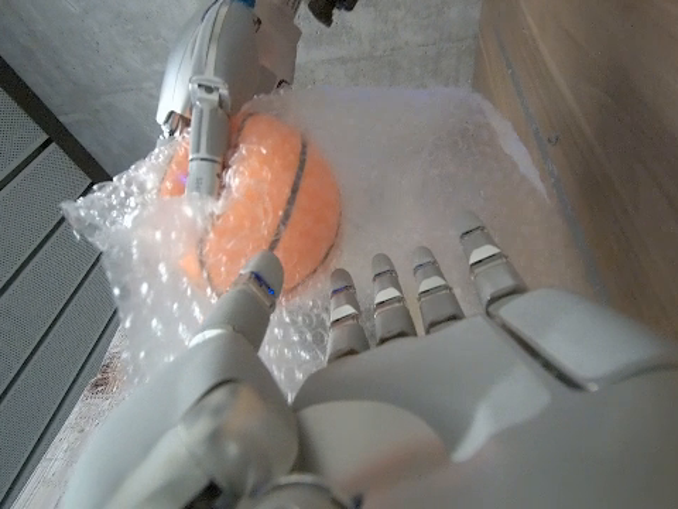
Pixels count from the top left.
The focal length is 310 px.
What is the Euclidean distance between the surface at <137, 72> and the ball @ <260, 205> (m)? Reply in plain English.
It's about 1.246 metres.
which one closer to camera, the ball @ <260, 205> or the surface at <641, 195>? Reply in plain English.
The ball @ <260, 205>, by the look of it.
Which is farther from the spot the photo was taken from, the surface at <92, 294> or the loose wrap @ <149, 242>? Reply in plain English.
The surface at <92, 294> is further.
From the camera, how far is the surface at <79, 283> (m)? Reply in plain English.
Approximately 1.307 metres.
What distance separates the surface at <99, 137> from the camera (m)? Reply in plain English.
I'd estimate 1.315 metres.
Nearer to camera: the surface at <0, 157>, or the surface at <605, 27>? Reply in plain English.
The surface at <605, 27>.
